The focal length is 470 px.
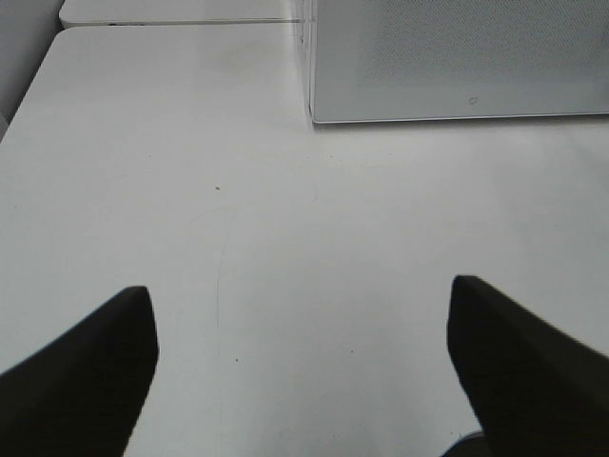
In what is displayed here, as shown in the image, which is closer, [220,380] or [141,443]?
[141,443]

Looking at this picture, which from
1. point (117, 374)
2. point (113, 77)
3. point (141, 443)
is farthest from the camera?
point (113, 77)

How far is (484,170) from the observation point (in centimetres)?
50.6

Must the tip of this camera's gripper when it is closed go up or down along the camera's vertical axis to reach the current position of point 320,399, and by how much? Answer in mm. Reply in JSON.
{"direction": "down", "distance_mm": 111}

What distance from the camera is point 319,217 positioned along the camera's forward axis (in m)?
0.466

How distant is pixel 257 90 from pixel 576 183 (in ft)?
1.247

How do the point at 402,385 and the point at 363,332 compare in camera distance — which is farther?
the point at 363,332

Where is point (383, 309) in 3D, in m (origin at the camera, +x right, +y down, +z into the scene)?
(0.069, 0.087, 0.399)

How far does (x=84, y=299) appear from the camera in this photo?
40.7 centimetres

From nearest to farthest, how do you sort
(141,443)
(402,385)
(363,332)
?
(141,443) < (402,385) < (363,332)

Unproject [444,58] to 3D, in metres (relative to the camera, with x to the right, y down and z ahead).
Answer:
(0.143, -0.150, 0.476)

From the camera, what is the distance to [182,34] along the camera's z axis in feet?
2.267

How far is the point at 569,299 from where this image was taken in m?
0.405

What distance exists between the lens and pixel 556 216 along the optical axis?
1.523ft

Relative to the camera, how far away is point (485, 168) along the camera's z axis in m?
0.508

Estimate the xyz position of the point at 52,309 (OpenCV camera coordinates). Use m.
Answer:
(-0.211, 0.087, 0.401)

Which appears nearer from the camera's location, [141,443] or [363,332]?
[141,443]

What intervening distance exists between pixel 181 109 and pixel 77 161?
13.4 cm

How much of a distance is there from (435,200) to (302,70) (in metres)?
0.263

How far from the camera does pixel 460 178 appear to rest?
499 mm

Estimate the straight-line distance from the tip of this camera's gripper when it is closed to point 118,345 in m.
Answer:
0.044

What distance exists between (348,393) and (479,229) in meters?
0.206

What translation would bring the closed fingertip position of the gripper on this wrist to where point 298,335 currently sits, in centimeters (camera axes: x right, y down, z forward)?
(-0.3, 7.3, 26.4)

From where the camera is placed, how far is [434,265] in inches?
16.86

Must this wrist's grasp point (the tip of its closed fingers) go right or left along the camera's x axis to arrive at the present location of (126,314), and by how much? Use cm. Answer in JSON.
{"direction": "left", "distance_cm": 3.8}

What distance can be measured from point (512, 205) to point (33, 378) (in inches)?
18.59

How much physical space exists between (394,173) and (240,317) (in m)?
0.227
